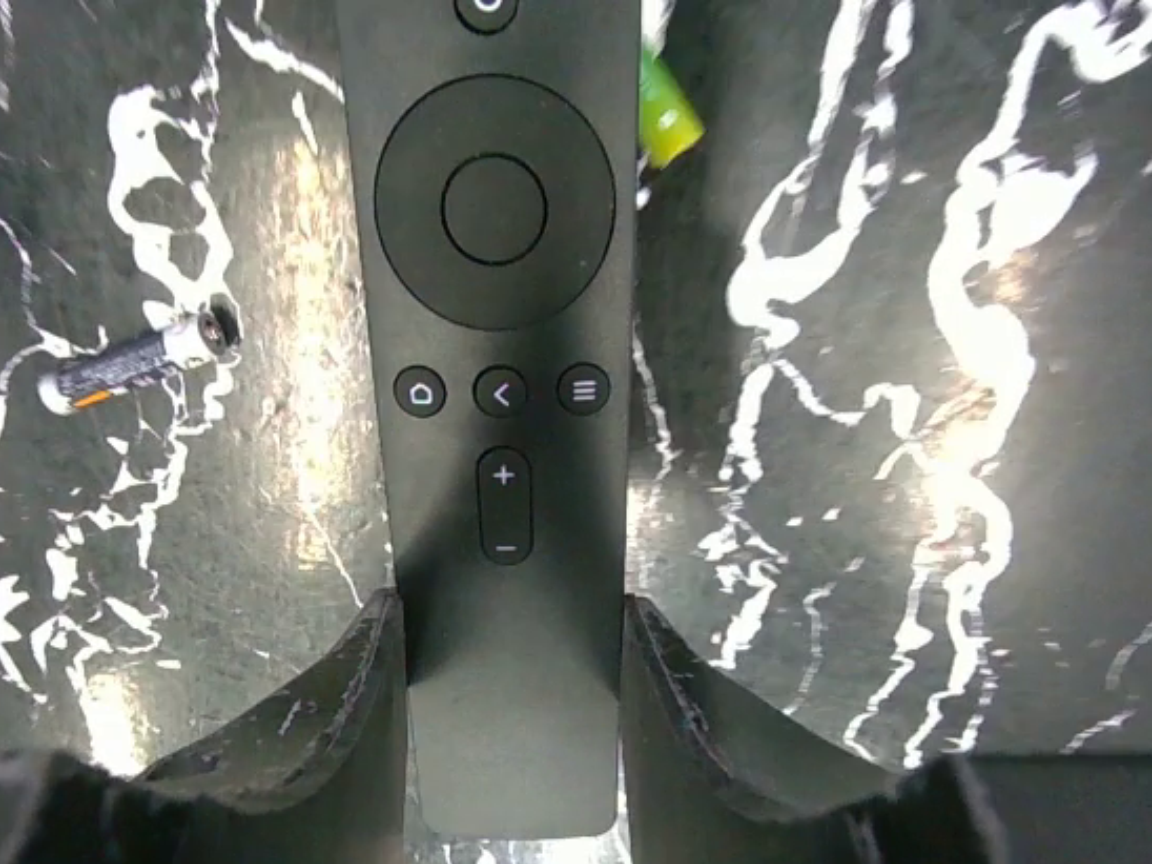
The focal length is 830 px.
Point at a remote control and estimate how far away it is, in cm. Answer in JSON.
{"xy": [490, 106], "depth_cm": 10.2}
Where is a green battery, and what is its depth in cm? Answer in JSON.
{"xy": [667, 120], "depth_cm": 14.8}
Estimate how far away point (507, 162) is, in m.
0.105
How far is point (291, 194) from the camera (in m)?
0.168
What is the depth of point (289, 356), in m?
0.182
